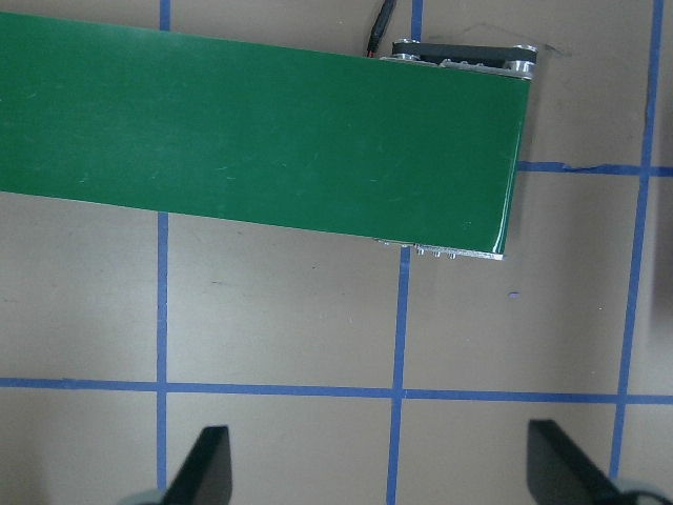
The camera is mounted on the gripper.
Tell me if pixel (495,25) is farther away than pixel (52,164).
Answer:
yep
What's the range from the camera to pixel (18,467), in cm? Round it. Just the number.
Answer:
51
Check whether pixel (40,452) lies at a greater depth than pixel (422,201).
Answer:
yep
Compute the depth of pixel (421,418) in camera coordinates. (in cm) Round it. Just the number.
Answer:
51
